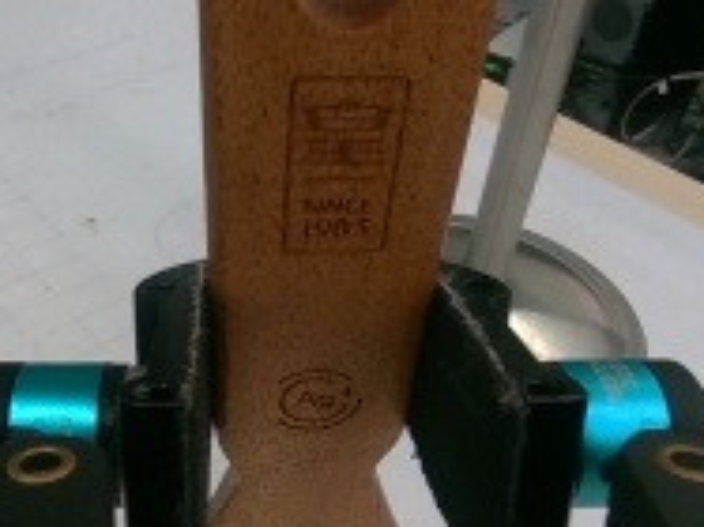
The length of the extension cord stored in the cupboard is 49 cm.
Tell me the distance from the camera to the spot at column 310, row 190. In mm, please.

That's 85 mm.

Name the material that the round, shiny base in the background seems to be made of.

Shiny metal

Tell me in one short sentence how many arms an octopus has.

An octopus has eight arms.

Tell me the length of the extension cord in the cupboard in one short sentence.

The extension cord in the cupboard is 49 cm long.

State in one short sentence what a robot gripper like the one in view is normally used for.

It is normally used for grasping and moving objects.

The surface at column 73, row 28 is how far from the camera (mm)?

The surface at column 73, row 28 sits about 574 mm away.

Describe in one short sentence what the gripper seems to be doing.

The gripper seems to be holding a brown, speckled object between its two black jaws.

How long would a straight line from the surface at column 141, row 510 to the spot at column 310, row 190 be (mm)?

Estimated: 36 mm.

